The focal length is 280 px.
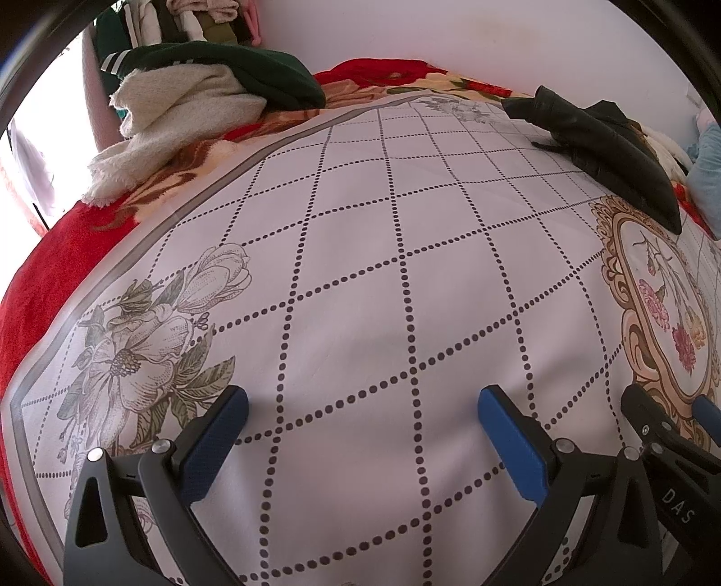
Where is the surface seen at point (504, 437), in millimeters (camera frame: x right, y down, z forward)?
(46, 43, 73)

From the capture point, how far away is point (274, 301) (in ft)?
0.397

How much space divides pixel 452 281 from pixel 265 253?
0.321ft

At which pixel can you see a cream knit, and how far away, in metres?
[180, 117], 0.236 metres

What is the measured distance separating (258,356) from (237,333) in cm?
1.6

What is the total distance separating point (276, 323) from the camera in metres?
0.114

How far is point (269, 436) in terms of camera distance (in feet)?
0.290

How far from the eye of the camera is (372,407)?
95 mm

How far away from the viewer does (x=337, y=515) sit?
7.3 centimetres

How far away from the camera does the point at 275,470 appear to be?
0.267 ft

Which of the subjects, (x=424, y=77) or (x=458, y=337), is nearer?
(x=458, y=337)

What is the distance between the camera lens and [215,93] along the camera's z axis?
25.7 centimetres

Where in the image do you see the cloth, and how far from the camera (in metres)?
(361, 271), 0.131 metres

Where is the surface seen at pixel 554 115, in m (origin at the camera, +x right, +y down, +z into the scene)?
(0.261, -0.257, 0.234)

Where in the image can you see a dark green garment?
(253,68)

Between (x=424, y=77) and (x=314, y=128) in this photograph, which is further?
(x=424, y=77)

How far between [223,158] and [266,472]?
283mm

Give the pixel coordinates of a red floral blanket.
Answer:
[36,280]

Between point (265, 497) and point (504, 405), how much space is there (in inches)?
3.51

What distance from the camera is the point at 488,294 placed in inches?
4.82

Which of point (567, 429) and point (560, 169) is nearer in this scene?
point (567, 429)
